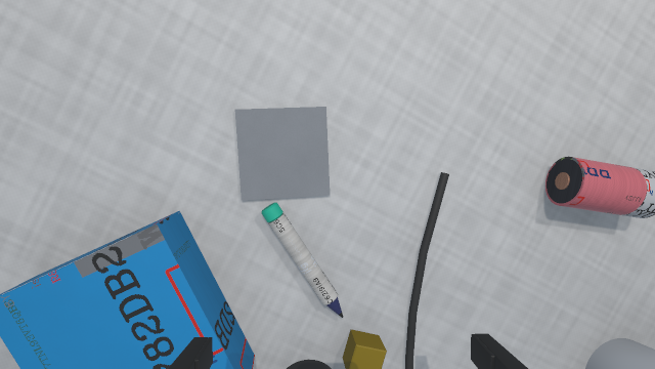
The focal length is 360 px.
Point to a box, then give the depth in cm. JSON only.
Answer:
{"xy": [124, 306], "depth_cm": 18.8}

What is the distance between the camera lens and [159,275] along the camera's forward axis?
0.188 m

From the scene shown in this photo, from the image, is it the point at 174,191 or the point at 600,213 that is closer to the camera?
the point at 174,191

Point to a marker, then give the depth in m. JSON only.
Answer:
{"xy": [302, 256], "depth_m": 0.227}

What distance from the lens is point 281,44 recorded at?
0.224 m

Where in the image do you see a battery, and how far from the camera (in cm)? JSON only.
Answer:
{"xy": [602, 188], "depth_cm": 22.3}

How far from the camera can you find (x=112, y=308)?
0.614 feet

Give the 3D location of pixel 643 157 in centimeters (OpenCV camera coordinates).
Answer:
(22.9, -2.0, 26.1)

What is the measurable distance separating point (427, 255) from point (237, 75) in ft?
0.569

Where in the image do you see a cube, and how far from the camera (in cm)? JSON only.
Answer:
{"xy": [363, 351], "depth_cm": 22.9}

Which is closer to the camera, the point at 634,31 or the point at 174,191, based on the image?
the point at 174,191

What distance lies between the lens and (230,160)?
228 millimetres

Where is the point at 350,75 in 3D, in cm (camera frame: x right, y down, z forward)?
(1.5, -7.0, 23.1)

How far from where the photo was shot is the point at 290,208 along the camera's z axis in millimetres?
235

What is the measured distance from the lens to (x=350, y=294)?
0.246 meters

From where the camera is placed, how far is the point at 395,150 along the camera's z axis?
0.239 m

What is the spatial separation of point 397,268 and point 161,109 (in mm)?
185

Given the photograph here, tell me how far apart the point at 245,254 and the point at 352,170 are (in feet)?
0.293

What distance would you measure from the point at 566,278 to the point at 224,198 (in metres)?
0.251

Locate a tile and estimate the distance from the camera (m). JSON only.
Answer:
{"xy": [282, 153], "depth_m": 0.228}

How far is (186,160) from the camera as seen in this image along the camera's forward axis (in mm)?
225

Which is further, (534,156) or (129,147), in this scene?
(534,156)
